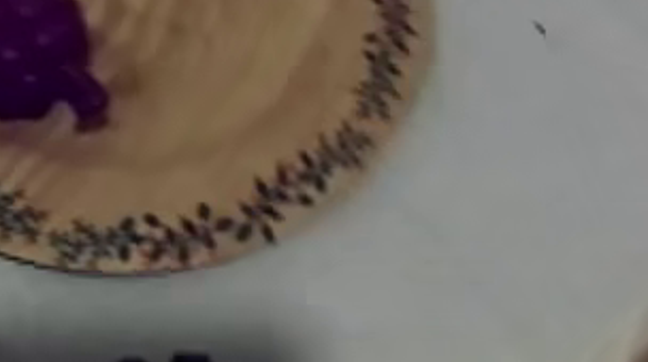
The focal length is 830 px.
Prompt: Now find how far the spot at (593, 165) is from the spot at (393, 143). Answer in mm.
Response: 108mm

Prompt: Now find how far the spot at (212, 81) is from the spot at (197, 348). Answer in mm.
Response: 118mm

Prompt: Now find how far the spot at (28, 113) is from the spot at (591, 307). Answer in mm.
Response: 270mm

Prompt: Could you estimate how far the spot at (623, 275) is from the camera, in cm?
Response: 38.7cm

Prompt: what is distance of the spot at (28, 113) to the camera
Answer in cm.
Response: 33.3cm

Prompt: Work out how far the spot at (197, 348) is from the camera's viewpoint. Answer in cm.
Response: 32.7cm

